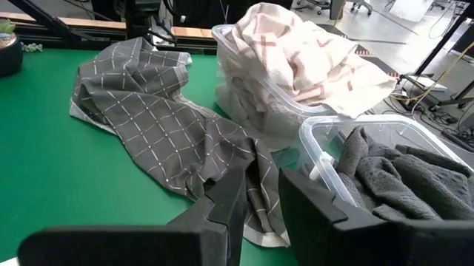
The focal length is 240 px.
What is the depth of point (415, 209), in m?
0.207
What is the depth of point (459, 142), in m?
2.261
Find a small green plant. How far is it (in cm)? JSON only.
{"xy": [9, 44], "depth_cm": 40.6}
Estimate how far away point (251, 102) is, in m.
0.390
